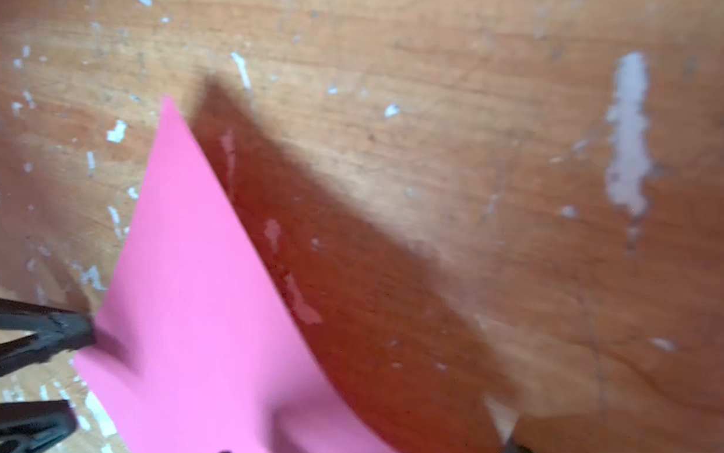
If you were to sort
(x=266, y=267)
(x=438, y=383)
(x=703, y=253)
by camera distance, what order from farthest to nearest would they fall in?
(x=266, y=267) → (x=438, y=383) → (x=703, y=253)

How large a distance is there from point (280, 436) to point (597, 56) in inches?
5.06

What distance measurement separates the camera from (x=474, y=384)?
0.315ft

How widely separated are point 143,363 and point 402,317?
11.7 cm

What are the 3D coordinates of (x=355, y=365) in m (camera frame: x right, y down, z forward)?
(-0.002, 0.038, 0.111)

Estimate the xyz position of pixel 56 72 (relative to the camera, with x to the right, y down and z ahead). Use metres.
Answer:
(-0.115, -0.054, 0.154)

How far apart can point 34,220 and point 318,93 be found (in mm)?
158

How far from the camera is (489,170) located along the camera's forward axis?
87 mm

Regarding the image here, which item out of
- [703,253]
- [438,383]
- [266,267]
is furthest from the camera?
[266,267]

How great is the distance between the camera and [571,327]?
0.084m

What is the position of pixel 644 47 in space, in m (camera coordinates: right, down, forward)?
(0.052, -0.030, 0.072)

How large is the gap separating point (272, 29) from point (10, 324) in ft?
0.433

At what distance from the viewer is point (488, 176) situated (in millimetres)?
87

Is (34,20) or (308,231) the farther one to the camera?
(34,20)

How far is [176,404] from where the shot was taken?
0.497ft

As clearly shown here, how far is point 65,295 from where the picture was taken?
0.584 feet

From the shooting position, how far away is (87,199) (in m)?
0.158

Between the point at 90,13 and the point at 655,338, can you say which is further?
the point at 90,13

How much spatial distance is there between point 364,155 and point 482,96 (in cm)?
3.1

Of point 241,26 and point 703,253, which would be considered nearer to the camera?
point 703,253

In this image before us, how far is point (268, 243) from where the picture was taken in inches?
4.69

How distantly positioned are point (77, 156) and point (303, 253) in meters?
0.107

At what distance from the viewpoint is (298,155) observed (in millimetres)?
110
